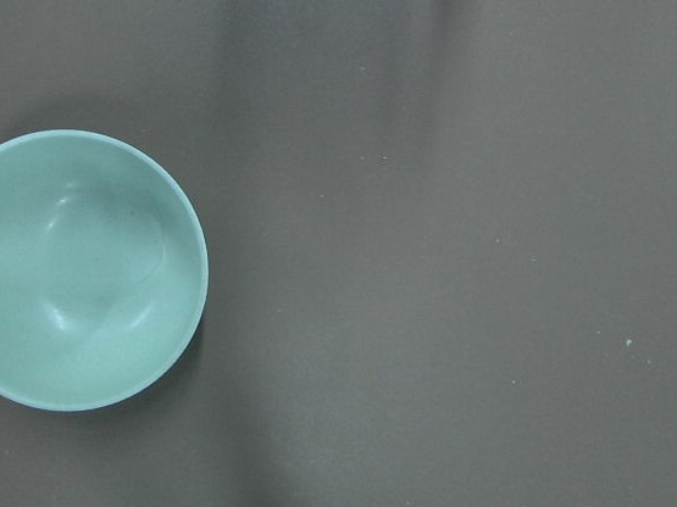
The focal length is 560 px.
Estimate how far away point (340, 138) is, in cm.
32.8
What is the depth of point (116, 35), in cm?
32.4
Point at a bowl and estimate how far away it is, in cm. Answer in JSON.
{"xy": [66, 272], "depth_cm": 32.0}
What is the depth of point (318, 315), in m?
0.330
